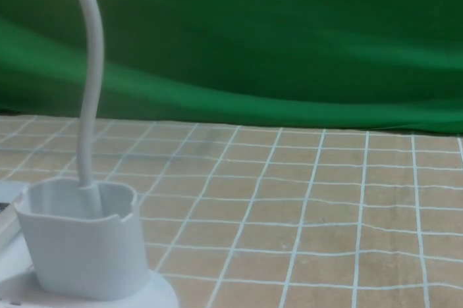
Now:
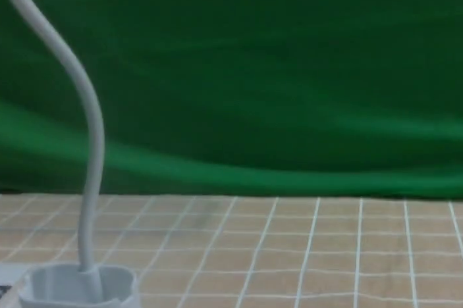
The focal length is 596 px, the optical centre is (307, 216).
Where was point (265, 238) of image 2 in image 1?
[268, 167]
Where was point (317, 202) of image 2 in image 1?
[322, 133]
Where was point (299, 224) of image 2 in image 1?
[304, 155]
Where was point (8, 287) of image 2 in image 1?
[6, 205]
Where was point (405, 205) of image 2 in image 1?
[412, 139]
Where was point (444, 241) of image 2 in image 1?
[451, 175]
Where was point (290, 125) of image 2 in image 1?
[297, 51]
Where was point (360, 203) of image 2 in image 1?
[366, 136]
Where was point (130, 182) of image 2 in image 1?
[131, 107]
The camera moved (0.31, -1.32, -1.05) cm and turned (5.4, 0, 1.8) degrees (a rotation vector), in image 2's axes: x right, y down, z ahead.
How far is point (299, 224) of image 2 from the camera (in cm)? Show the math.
Match in image 1: (304, 155)
Lens distortion: small
Corrected for the turn = (304, 155) rotated by (-5.4, 0, -1.8) degrees = (303, 211)
Shift in y = 211 - 224 = -13 px
Pixels from centre = 211 - 216 = -5 px
Depth = (focal length * move down - pixels from centre * move ahead) / shift = (596 * (-1.32) - (-5) * (-1.05)) / (-13) = (-786.72 - 5.25) / (-13) = -791.97 / (-13) = 60.9 cm
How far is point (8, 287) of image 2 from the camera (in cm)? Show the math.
Match in image 1: (6, 205)
Lens distortion: small
Corrected for the turn = (6, 205) rotated by (-5.4, 0, -1.8) degrees = (6, 271)
Shift in y = 271 - 287 = -16 px
Pixels from centre = 271 - 216 = 55 px
Depth = (focal length * move down - pixels from centre * move ahead) / shift = (596 * (-1.32) - 55 * (-1.05)) / (-16) = (-786.72 - (-57.75)) / (-16) = -728.97 / (-16) = 45.6 cm
